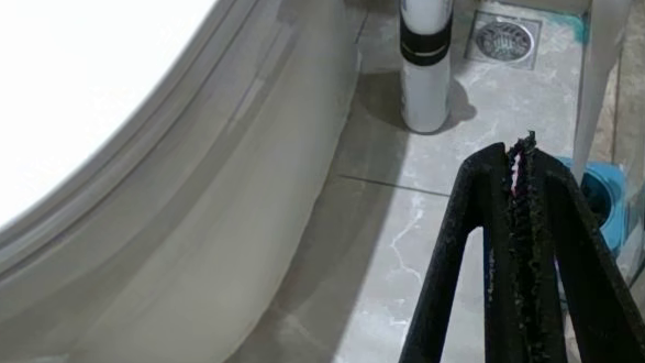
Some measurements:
So how far away from us is point (335,333) in this picture? A rough figure will do. Say it as you would aloud.
Seventy-five centimetres
Give the depth of the toilet brush seen at (603,48) relative to the camera. A rough figure will do. Say it as you would aloud.
Forty-nine centimetres
what is distance of the white cleaner bottle seen at (426,42) to the camera
A rough figure will do. Say it as you would aloud.
Seventy-eight centimetres
Which has more distance from the camera: point (568,39) or point (86,146)?
Point (568,39)
How far does the camera sit from point (193,87)? A rough figure will do. Say it as you would aloud.
Forty-three centimetres
Measure how far the toilet brush seen at (603,48) and the white cleaner bottle seen at (426,42) are from each other. A rough figure will do. Say it as you would aloud.
Thirty-one centimetres
If I'm looking through this camera, how far away is point (260,310)? A rough figure will do. Say it as you would aloud.
Seventy-six centimetres
